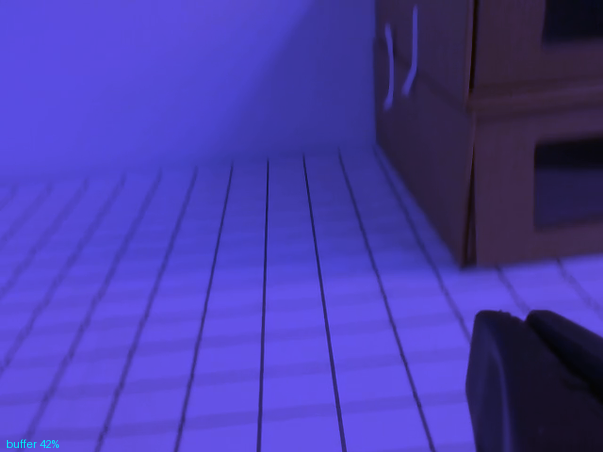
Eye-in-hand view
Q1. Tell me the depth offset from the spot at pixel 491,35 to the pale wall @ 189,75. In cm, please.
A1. 33.5 cm

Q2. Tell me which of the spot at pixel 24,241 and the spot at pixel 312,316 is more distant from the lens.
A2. The spot at pixel 24,241

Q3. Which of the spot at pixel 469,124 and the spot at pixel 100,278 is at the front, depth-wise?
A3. The spot at pixel 469,124

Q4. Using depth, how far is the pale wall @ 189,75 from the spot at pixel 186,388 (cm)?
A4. 45.6 cm

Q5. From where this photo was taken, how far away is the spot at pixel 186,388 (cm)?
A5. 38.5 cm

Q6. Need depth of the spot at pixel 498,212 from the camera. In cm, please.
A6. 44.0 cm

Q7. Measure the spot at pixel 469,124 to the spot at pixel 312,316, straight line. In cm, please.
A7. 18.3 cm

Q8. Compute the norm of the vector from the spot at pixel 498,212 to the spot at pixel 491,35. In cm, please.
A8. 13.0 cm

